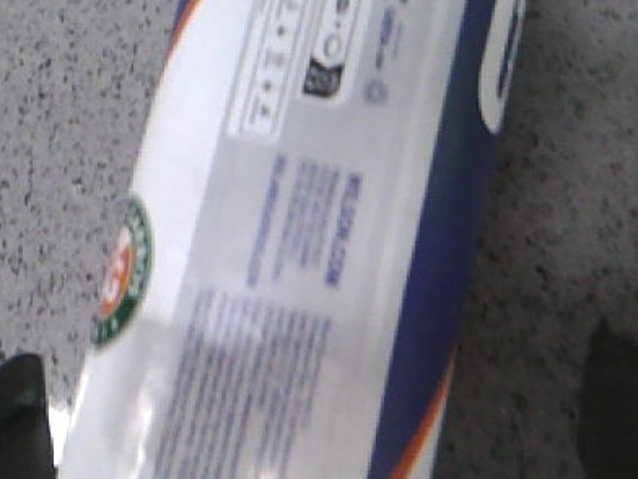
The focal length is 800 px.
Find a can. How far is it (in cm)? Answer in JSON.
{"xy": [261, 401], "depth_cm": 13.6}
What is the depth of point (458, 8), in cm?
15.0
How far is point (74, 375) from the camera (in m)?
0.215
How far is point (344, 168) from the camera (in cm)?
14.1
